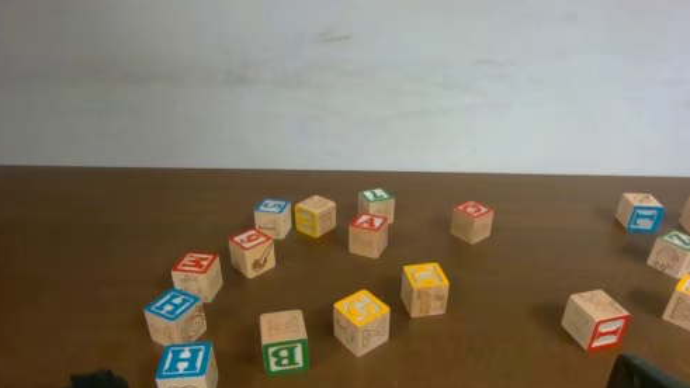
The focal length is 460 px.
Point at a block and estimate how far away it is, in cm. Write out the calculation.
Position in the image: (360, 311)
Endpoints: (337, 336), (387, 305)
Span in pixels = √((387 - 337)² + (336 - 305)²) = 59 px
True span ≈ 4.4 cm
Depth = focal length × true span / span in pixels = 460 × 4.4 / 59 = 34.3 cm
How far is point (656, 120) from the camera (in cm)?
57.7
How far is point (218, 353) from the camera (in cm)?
33.2
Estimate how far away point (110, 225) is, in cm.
49.2
